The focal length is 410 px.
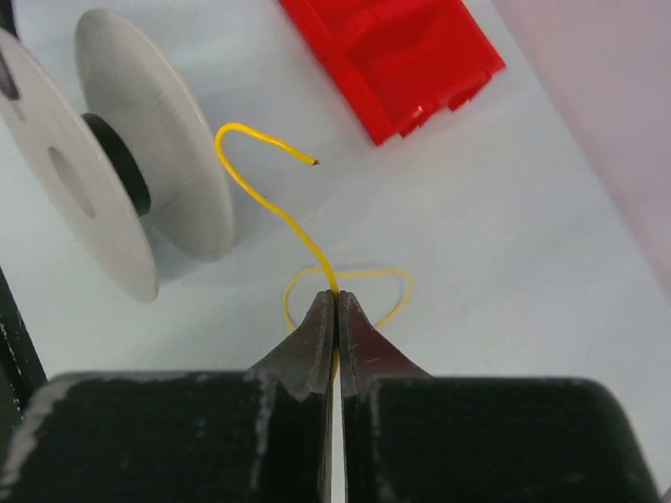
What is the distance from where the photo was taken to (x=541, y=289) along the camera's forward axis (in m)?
0.52

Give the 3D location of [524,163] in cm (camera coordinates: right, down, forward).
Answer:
(25.2, -12.3, 55.8)

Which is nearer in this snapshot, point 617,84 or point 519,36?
point 617,84

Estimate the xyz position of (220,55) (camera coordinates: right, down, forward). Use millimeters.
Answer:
(-139, -231, 472)

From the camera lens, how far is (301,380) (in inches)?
2.86

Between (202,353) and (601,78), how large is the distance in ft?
1.97

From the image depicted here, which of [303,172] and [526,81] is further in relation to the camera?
[526,81]

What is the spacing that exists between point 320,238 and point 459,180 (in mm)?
202

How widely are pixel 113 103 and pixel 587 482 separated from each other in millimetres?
364

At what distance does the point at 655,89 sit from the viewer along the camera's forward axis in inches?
19.42

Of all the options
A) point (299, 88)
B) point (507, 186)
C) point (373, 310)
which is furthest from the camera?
point (507, 186)

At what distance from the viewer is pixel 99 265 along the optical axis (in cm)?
38.6

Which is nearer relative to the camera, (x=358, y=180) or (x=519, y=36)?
(x=358, y=180)

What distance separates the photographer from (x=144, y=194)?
11.72 inches

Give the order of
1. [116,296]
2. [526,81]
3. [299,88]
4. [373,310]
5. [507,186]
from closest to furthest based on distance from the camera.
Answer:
1. [116,296]
2. [373,310]
3. [299,88]
4. [507,186]
5. [526,81]

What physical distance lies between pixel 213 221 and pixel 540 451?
0.30m

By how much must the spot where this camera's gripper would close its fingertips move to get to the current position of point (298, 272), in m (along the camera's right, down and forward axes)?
(-0.043, 0.003, 0.287)

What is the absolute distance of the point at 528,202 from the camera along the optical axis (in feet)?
1.78

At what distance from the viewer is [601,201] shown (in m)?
0.58

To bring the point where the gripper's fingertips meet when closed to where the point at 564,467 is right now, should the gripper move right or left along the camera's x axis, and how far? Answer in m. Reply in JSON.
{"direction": "right", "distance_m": 0.018}

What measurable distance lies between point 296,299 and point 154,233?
0.16m

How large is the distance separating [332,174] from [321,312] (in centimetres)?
37.3

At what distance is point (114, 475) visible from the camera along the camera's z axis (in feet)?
0.10

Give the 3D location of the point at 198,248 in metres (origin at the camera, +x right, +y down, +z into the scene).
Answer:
(-0.124, -0.005, 0.359)

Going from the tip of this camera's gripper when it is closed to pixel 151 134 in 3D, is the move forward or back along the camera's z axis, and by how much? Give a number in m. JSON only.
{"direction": "forward", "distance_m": 0.138}

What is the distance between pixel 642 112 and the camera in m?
0.52

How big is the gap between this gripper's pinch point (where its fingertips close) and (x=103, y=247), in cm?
25.3
